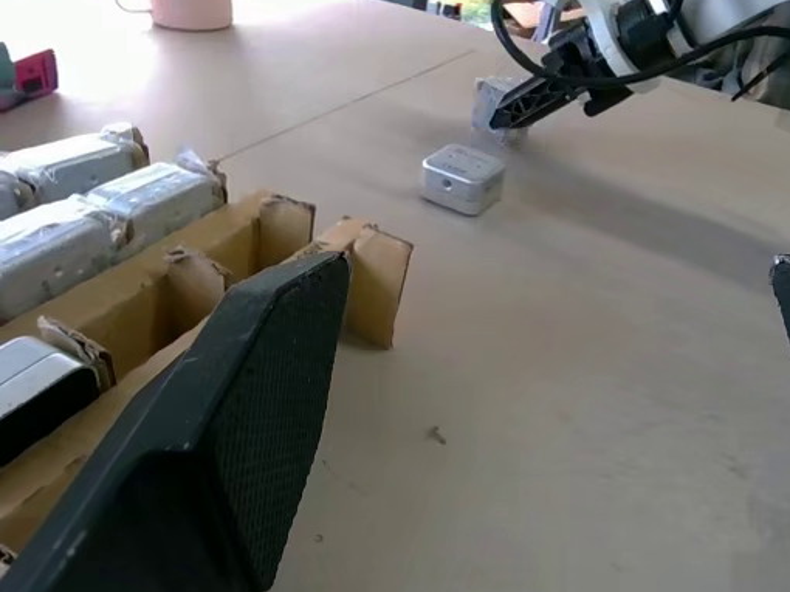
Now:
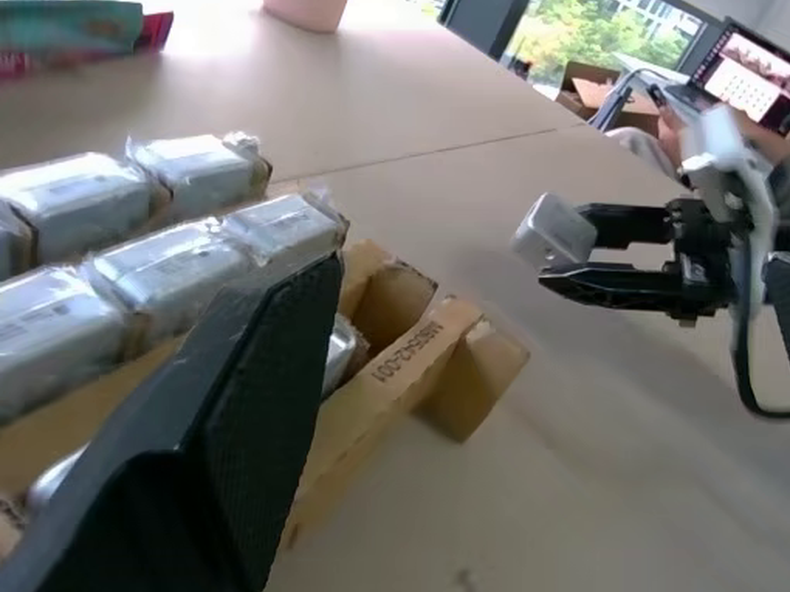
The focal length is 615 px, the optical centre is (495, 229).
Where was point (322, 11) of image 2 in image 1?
[208, 8]
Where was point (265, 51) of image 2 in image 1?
[163, 64]
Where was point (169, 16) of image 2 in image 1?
[50, 54]
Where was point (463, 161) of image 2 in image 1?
[377, 104]
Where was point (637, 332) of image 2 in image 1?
[573, 205]
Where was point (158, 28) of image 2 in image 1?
[44, 68]
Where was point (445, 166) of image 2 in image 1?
[358, 113]
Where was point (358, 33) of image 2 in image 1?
[256, 20]
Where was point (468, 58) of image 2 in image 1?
[374, 11]
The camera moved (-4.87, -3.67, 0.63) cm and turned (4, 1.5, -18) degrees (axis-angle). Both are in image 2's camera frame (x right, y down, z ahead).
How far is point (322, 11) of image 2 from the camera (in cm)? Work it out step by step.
Match in image 1: (208, 8)
Lens distortion: small
Corrected for the turn = (208, 8) rotated by (-4, -1.5, 18) degrees = (271, -26)
Disparity in x = 271 - 322 = -51 px
Pixels from centre = 271 - 495 = -224 px
Depth = (focal length · move right - pixels from centre · move ahead) / disparity = (615 · (-4.87) - (-224) · 0.63) / (-51) = (-2995.05 - (-141.12)) / (-51) = -2853.93 / (-51) = 56.0 cm
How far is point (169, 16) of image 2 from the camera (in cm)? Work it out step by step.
Match in image 1: (50, 54)
Lens distortion: too large to triangulate
Depth ≈ 38.8 cm
